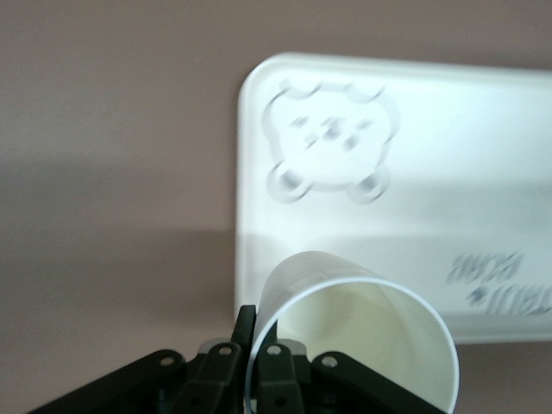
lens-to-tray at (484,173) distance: 27.5 cm
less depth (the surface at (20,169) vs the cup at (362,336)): The cup at (362,336)
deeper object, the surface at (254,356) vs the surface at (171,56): The surface at (171,56)
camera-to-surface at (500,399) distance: 30.8 cm
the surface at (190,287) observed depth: 26.0 cm
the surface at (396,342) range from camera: 16.6 cm
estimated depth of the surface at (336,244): 26.6 cm
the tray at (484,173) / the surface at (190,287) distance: 25.7 cm
